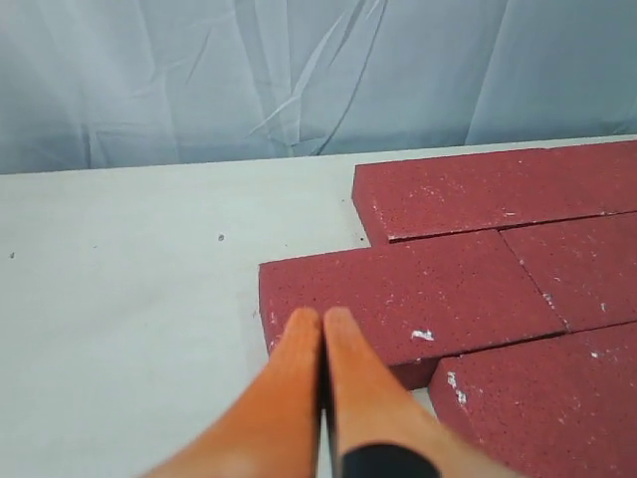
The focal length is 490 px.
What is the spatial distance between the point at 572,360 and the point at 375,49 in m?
0.39

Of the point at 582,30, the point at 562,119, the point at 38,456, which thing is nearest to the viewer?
the point at 38,456

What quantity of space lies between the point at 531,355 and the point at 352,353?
13.40 inches

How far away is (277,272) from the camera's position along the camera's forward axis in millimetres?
428

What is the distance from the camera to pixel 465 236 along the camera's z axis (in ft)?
1.56

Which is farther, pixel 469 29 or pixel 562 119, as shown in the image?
pixel 562 119

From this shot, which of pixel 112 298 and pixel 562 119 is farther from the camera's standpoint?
pixel 562 119

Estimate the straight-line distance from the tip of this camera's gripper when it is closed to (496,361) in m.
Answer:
0.30

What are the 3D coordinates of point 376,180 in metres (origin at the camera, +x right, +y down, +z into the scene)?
(0.064, -0.039, 0.532)

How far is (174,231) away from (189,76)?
18.4 cm

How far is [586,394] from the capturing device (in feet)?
1.18

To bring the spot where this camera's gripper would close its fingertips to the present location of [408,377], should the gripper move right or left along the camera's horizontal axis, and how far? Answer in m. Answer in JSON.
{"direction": "right", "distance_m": 0.070}

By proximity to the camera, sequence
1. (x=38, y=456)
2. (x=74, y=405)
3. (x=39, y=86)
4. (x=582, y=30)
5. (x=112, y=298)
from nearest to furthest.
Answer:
(x=38, y=456), (x=74, y=405), (x=112, y=298), (x=39, y=86), (x=582, y=30)

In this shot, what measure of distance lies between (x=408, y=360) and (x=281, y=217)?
0.24m

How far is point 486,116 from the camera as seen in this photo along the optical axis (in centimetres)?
66.9

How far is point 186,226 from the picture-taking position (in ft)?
1.74

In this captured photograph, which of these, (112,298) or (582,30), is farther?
(582,30)

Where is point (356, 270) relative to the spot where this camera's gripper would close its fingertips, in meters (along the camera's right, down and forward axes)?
(0.033, 0.016, 0.315)

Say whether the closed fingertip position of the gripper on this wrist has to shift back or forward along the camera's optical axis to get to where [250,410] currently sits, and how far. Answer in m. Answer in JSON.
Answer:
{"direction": "back", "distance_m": 0.045}

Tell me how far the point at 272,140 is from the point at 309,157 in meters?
0.06

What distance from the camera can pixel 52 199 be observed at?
0.55 metres

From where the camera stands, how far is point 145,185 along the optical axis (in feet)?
1.89

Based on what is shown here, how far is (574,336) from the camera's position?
0.40 metres

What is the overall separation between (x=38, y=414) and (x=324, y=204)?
1.111 feet

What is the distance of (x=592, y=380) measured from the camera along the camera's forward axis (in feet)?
1.21

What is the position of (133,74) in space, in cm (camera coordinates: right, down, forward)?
(-20.7, -16.0, 55.7)

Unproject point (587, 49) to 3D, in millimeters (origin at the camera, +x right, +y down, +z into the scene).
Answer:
(339, -209, 621)
